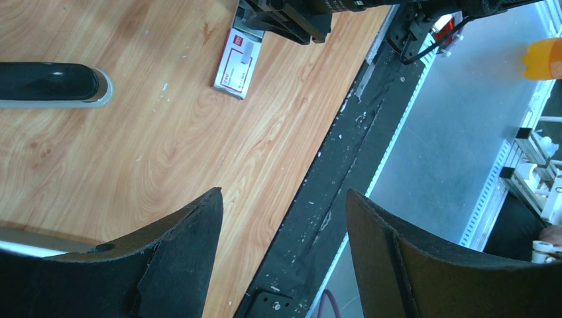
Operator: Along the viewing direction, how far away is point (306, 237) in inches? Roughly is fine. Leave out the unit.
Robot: 17
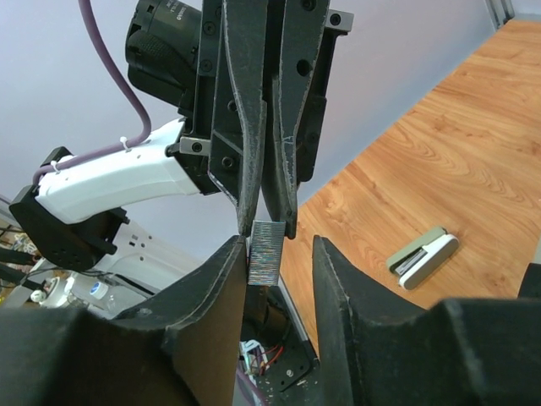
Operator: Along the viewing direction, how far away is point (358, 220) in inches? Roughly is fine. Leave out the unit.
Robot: 27
